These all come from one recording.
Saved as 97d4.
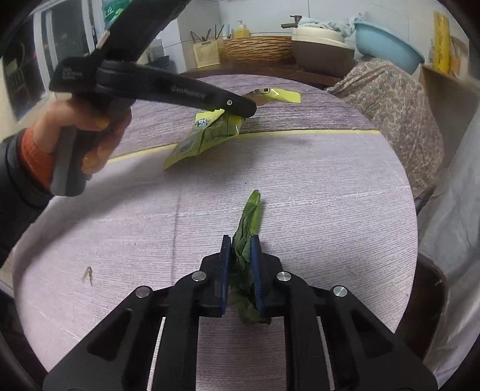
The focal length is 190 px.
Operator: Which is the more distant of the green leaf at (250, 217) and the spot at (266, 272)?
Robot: The green leaf at (250, 217).
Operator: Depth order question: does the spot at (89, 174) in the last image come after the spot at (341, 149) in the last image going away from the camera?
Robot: Nope.
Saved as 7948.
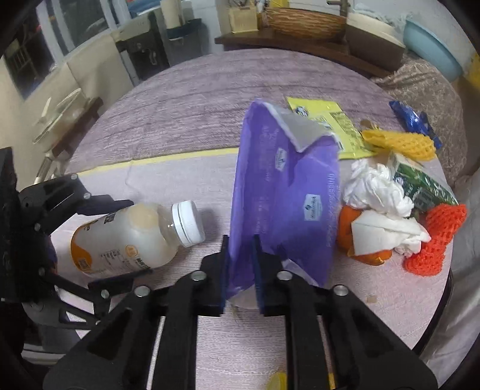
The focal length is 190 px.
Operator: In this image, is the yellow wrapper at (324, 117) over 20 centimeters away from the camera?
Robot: Yep.
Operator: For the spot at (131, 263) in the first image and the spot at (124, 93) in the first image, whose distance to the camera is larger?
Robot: The spot at (131, 263) in the first image.
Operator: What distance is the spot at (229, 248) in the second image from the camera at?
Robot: 10.6 centimeters.
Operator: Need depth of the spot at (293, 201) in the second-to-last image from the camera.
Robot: 15.4 centimeters.
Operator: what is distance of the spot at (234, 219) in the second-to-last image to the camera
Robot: 14.8 centimeters.
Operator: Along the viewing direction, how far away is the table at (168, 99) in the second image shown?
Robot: 34.2 centimeters.
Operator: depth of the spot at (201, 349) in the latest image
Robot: 12.6 centimeters.
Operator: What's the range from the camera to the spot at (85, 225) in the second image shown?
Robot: 12.6 centimeters.
